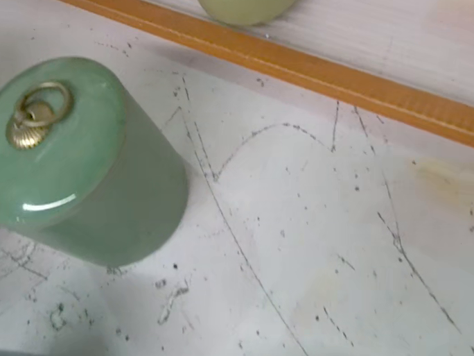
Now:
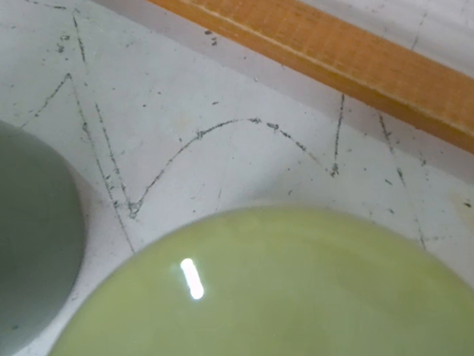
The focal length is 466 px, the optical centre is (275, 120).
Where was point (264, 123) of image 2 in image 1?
[291, 126]
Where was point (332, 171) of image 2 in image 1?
[332, 149]
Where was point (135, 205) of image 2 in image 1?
[216, 174]
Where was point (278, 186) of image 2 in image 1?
[299, 159]
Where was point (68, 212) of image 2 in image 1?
[180, 172]
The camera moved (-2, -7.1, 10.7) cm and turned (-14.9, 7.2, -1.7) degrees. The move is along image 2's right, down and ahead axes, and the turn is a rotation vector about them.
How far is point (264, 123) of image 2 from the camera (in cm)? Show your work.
Match in image 1: (291, 126)
Lens distortion: small
With the camera's turn undone = (291, 126) rotated by (14.9, -7.2, 1.7) degrees = (233, 2)
Disparity in y = 2 - 123 = -121 px
Pixels from centre = 2 - 120 = -118 px
Depth = (focal length * move down - pixels from centre * move ahead) / disparity = (466 * (-7.1) - (-118) * 10.7) / (-121) = (-3308.6 - (-1262.6)) / (-121) = -2046 / (-121) = 16.9 cm
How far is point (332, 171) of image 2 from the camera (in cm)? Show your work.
Match in image 1: (332, 149)
Lens distortion: small
With the camera's turn undone = (332, 149) rotated by (14.9, -7.2, 1.7) degrees = (274, 27)
Disparity in y = 27 - 171 = -144 px
Pixels from centre = 27 - 120 = -93 px
Depth = (focal length * move down - pixels from centre * move ahead) / disparity = (466 * (-7.1) - (-93) * 10.7) / (-144) = (-3308.6 - (-995.1)) / (-144) = -2313.5 / (-144) = 16.1 cm
